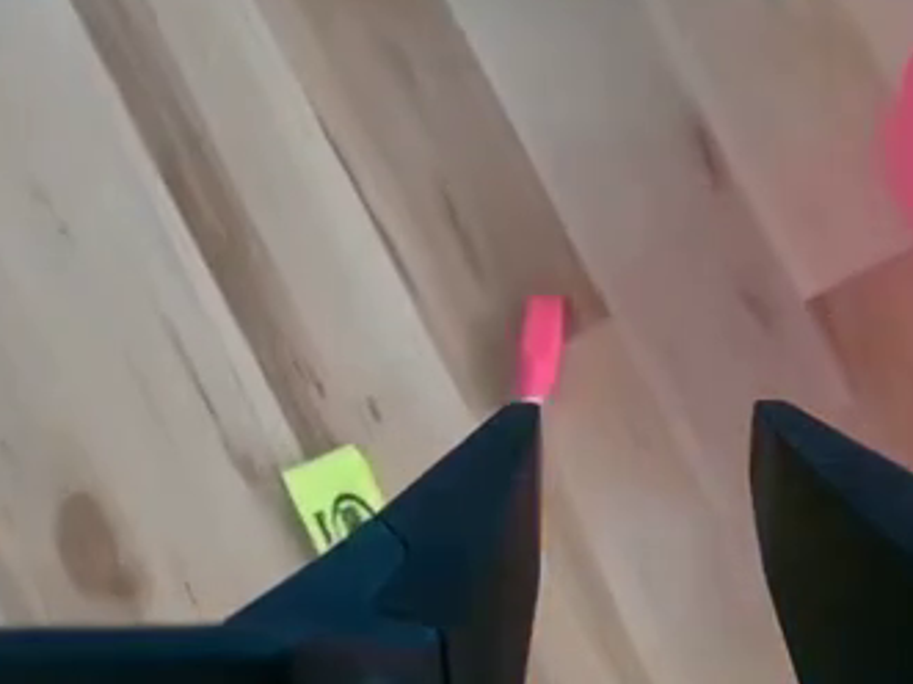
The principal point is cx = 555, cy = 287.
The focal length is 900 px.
In inches, what are the coordinates of the yellow eraser in a camera-aligned frame (x right, y down, z forward) whose origin is the gripper's fingertip point?
(-2.8, 1.3, 4.8)
